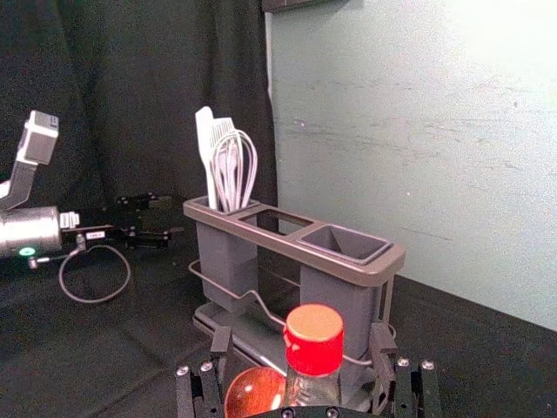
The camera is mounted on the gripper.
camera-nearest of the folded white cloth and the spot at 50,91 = Not in view.
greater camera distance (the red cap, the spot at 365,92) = The spot at 365,92.
